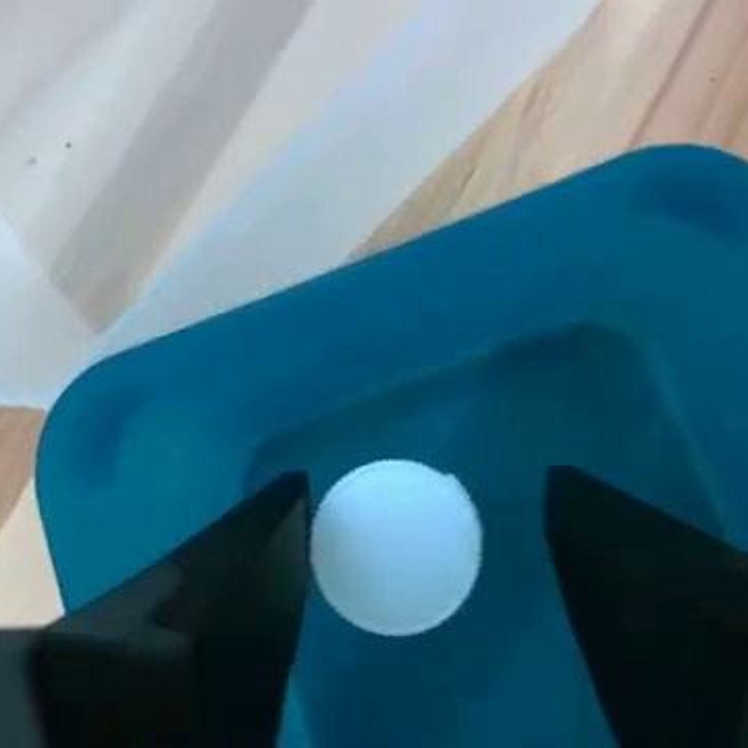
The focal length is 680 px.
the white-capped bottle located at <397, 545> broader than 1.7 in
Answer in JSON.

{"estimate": false}

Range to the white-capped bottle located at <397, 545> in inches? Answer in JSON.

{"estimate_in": 3.8}

